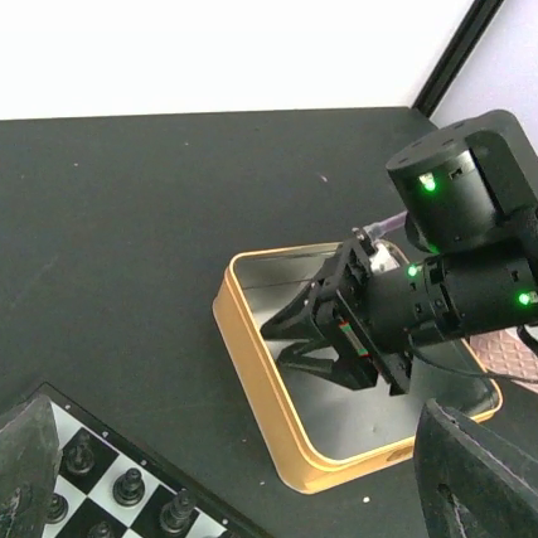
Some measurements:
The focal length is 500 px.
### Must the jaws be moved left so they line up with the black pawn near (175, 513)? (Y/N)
Y

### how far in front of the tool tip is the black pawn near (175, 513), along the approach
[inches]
4.8 inches

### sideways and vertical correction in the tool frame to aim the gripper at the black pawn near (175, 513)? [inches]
left 1.4 inches and down 7.3 inches

